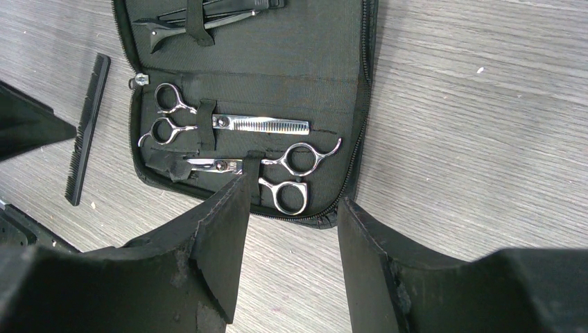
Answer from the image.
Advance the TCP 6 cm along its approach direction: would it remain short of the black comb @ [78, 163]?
Yes.
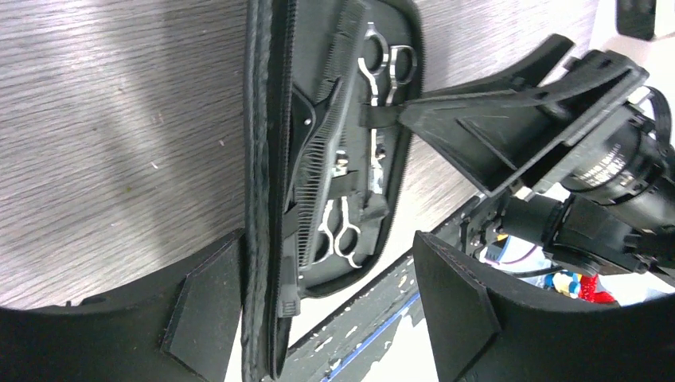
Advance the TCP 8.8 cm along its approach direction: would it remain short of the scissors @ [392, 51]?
Yes.
